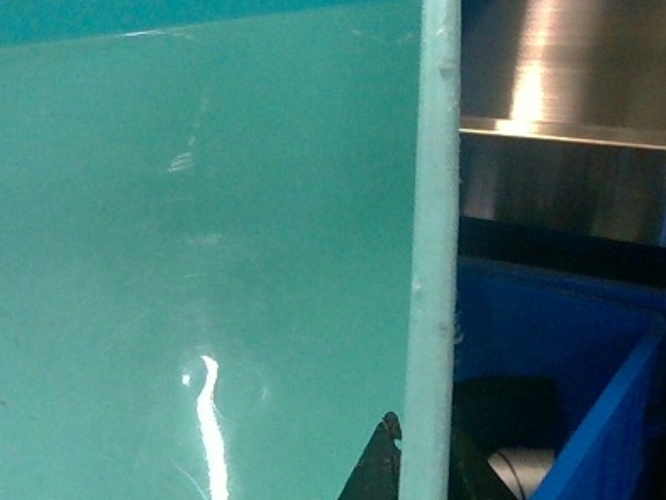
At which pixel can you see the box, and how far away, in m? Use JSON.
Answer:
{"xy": [116, 294], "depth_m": 0.183}

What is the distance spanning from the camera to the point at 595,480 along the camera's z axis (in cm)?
50.7

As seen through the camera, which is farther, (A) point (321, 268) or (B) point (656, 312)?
(B) point (656, 312)

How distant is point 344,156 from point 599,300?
0.56 metres

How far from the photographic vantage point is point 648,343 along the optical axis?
1.962 ft

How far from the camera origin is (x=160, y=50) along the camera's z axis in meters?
0.20

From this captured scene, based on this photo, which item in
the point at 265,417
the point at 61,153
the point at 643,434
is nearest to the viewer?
the point at 265,417

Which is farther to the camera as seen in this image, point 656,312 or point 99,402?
point 656,312

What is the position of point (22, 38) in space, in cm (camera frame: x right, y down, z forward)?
(-9.3, -6.3, 21.3)

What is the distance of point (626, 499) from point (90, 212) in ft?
1.86

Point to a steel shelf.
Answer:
(656,38)

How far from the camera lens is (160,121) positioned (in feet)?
0.64

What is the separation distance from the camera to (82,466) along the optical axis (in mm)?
169

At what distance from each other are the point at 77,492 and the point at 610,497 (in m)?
0.51

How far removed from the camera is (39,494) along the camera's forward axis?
16.8 cm

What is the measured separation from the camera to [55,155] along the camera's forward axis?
7.89 inches

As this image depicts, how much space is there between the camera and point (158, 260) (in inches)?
7.16

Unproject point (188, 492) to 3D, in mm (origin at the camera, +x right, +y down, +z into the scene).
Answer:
(-34, 58, 160)
